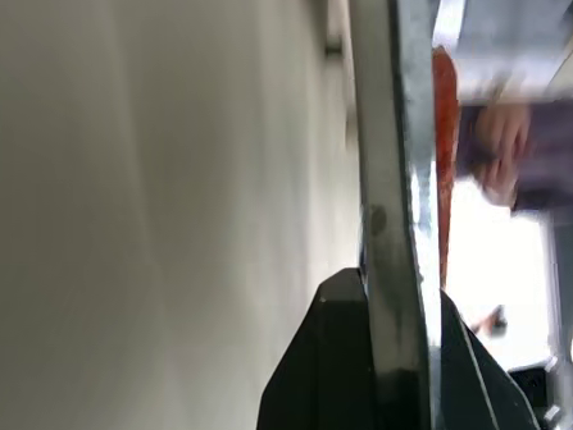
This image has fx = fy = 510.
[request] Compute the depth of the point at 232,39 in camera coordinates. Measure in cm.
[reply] 18.8 cm
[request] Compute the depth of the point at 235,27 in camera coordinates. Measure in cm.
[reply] 18.9 cm
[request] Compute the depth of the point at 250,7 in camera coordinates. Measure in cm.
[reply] 20.5 cm
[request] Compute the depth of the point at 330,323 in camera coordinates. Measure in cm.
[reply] 7.1 cm
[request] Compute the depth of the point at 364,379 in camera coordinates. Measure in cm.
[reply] 6.3 cm
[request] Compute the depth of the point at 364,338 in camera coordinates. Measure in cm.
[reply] 6.8 cm
